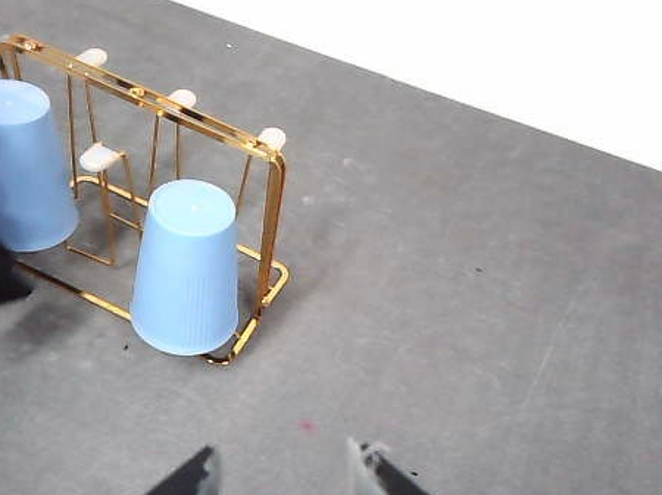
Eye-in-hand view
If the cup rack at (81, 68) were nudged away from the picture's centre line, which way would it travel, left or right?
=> left
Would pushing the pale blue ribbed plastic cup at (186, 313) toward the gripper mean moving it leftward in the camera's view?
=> no
